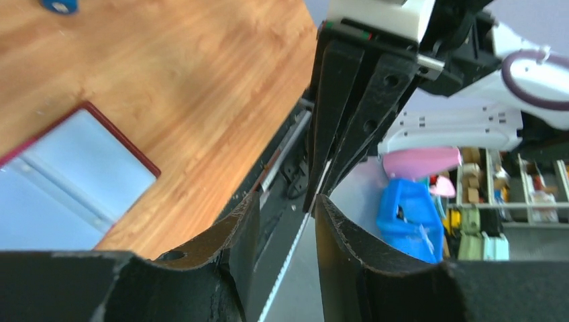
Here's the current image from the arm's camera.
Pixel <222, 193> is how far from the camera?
0.398 m.

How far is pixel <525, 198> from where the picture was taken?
3.919 m.

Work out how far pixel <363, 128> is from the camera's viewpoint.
0.192 m.

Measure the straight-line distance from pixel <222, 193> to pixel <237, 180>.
0.033 m.

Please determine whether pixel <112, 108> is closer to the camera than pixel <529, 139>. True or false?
True.

